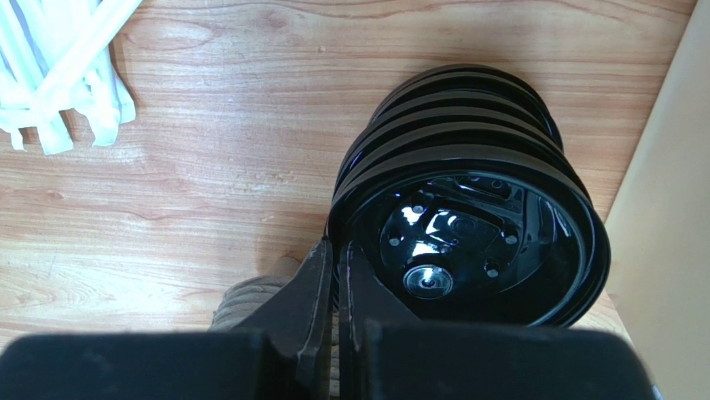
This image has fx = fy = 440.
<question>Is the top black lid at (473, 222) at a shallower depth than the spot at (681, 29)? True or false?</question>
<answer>True</answer>
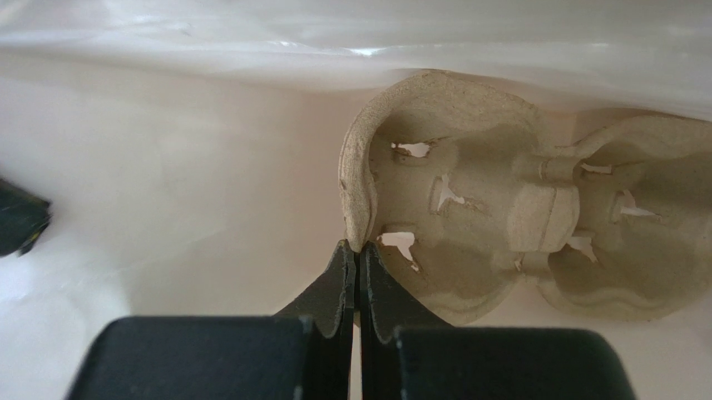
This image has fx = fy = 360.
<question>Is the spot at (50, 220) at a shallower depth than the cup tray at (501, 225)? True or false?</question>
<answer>False</answer>
